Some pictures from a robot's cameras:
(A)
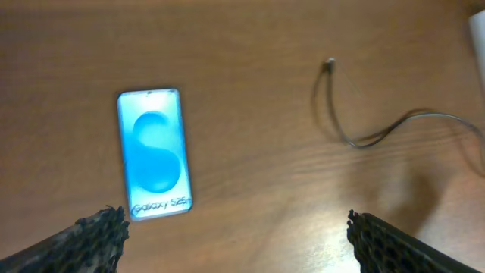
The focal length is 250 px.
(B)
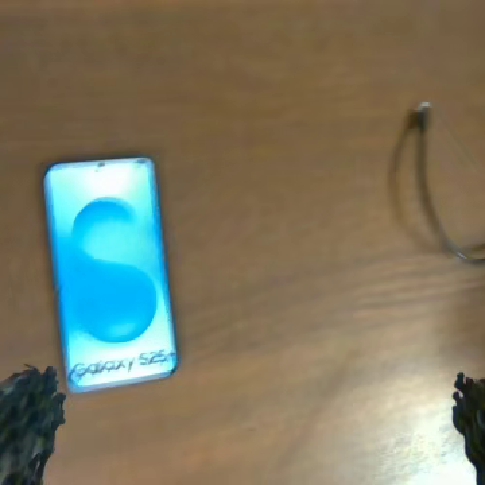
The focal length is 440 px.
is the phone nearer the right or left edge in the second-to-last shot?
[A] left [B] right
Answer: [A]
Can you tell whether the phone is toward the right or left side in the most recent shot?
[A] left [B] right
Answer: [A]
